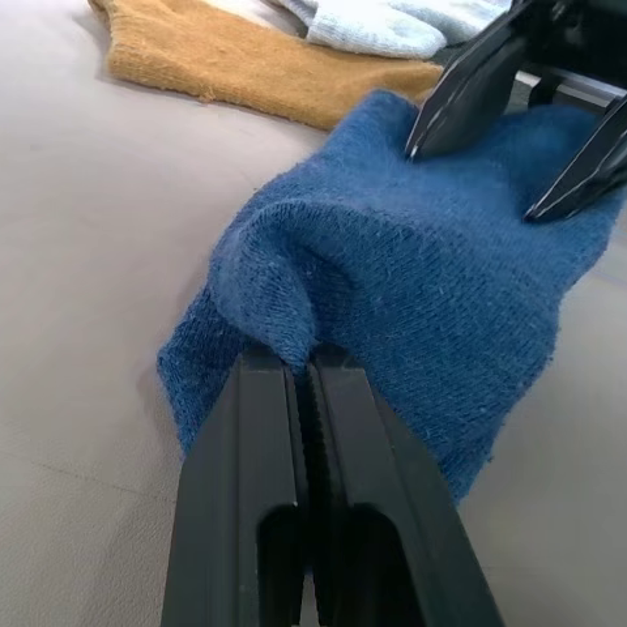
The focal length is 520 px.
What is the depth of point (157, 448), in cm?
8.8
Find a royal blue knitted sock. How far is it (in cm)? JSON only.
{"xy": [435, 315], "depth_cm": 10.0}
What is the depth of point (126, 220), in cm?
12.6
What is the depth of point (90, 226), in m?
0.123
